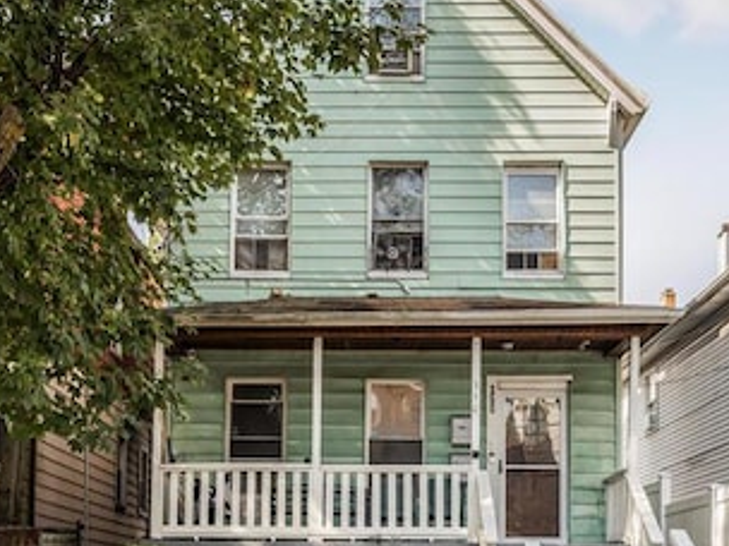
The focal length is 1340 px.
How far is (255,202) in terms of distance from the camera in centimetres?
1812

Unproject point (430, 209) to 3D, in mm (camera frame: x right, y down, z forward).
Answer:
(878, -842, 17915)

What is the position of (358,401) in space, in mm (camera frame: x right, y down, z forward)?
(-79, 1686, 17541)

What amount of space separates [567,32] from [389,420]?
5698 millimetres

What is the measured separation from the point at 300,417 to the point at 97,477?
4.52 metres

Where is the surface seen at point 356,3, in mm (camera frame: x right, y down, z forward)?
(-79, -2526, 12680)

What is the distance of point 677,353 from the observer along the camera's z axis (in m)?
24.7

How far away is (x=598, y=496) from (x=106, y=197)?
8.66 meters

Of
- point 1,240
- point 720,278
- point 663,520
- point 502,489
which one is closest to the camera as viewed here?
point 1,240

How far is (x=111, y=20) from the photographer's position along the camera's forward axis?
10.6 m

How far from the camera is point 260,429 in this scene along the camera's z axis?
57.7 feet

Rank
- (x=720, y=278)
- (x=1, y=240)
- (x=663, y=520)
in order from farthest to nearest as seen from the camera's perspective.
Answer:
(x=720, y=278) > (x=663, y=520) > (x=1, y=240)

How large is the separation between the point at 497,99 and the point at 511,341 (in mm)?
3490

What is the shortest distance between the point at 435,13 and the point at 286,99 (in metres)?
6.79

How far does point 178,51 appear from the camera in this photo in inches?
412

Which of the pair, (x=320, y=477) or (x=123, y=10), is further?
(x=320, y=477)

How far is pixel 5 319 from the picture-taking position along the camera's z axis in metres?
10.6

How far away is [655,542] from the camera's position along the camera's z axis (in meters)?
13.7

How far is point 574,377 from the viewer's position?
1742 centimetres

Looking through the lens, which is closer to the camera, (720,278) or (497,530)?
(497,530)

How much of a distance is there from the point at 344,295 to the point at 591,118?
4066 millimetres

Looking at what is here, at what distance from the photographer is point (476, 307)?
658 inches
